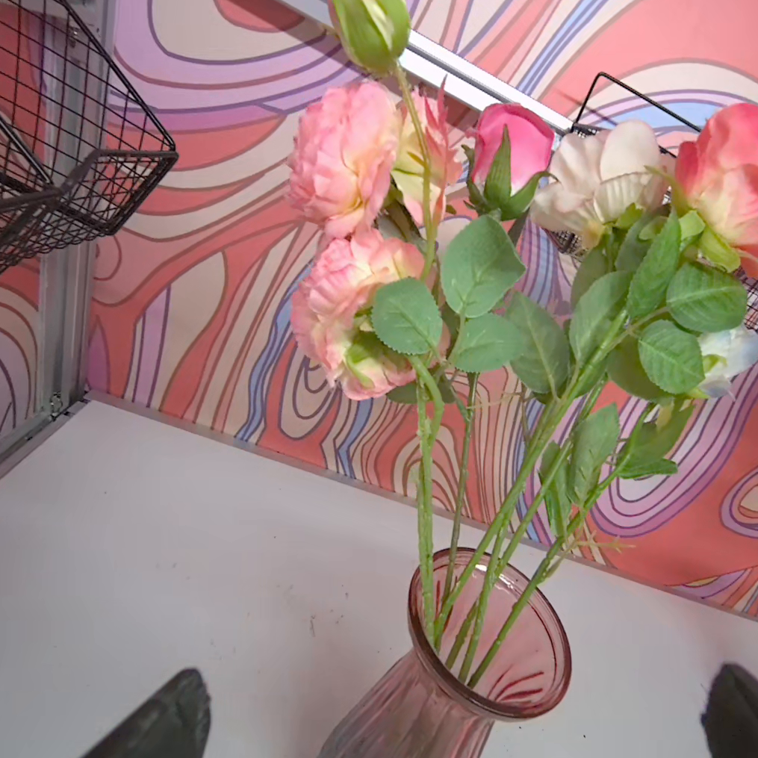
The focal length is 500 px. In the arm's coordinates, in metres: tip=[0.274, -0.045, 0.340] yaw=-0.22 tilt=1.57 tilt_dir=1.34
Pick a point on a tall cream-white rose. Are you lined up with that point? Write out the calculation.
Tall cream-white rose: pixel (605, 178)
Going straight down, the gripper lands: below the picture
Gap right in the picture ~ 0.052 m
Gap up in the picture ~ 0.243 m
Picture right, in the arm's axes = (cos(yaw), sin(yaw)) = (cos(-0.22), sin(-0.22)) = (0.976, -0.218)
Picture up, in the arm's axes = (-sin(yaw), cos(yaw)) = (0.218, 0.976)
Move = gap right * picture right + gap up * picture up = 0.052 * (0.976, -0.218) + 0.243 * (0.218, 0.976) = (0.104, 0.226) m
Target = tip + move = (0.274, -0.045) + (0.104, 0.226) = (0.378, 0.181) m
Length of the move = sqrt(0.104**2 + 0.226**2) = 0.249 m
Lined up (within 0.02 m)? 0.249 >= 0.02, so no
